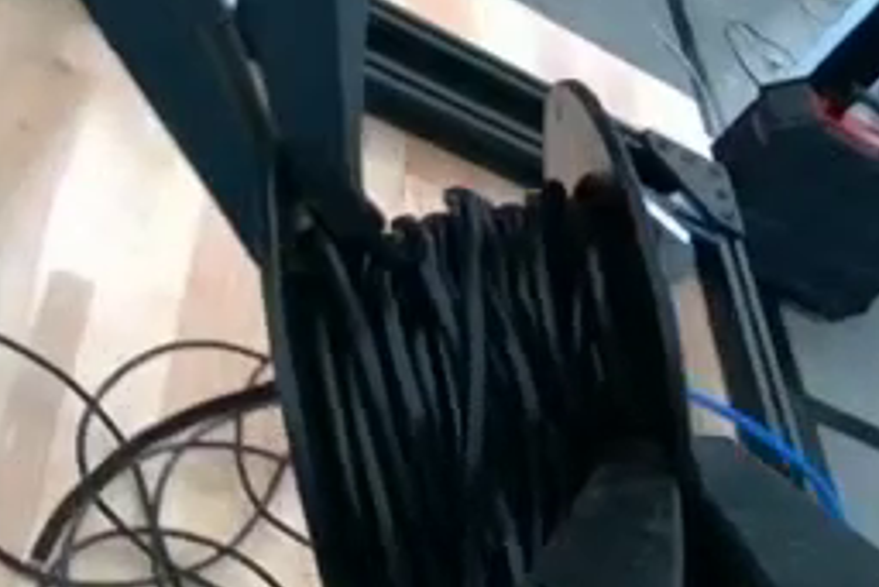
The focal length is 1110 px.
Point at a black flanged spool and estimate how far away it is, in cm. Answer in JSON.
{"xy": [581, 224], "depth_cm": 12.9}
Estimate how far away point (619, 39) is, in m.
2.770
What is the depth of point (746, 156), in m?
2.118
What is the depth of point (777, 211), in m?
2.199
